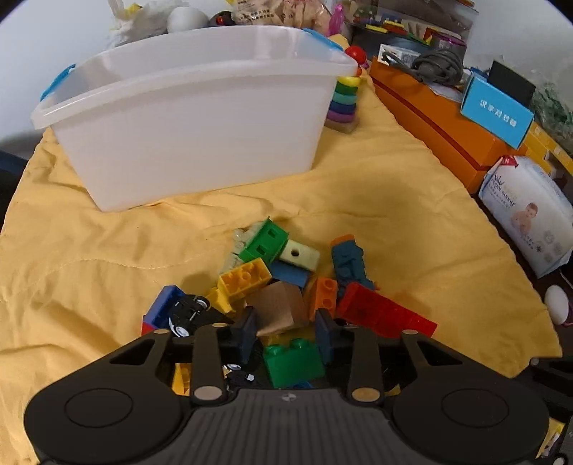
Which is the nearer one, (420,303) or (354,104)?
(420,303)

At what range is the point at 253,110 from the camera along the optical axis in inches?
7.31

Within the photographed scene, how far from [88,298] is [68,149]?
12.4 centimetres

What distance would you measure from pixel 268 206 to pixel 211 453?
0.212 metres

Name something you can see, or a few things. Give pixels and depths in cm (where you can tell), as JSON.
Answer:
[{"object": "orange box", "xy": [440, 122], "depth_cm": 31.2}, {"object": "wipes pack", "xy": [529, 215]}, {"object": "brown wooden block", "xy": [277, 308], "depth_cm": 15.5}, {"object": "yellow cloth", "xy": [393, 200], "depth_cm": 26.4}, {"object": "white bin", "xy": [200, 118], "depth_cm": 17.7}]

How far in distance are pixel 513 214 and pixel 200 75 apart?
38.1 cm

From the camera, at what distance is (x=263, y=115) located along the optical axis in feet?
0.633

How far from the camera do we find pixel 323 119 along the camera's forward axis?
0.719ft

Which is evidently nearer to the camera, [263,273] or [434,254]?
[263,273]

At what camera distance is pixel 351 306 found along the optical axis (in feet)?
0.531

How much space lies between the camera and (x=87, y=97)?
11.6 centimetres

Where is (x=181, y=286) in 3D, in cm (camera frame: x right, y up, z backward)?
(-8.0, -2.4, -19.0)

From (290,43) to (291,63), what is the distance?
155 millimetres

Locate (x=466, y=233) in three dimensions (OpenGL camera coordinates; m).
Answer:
(0.200, 0.023, -0.248)

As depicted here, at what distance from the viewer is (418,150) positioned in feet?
1.062

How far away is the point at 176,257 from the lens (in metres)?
0.204

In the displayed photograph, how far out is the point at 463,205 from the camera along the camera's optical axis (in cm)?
27.3

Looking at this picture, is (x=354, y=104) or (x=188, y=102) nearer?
(x=188, y=102)
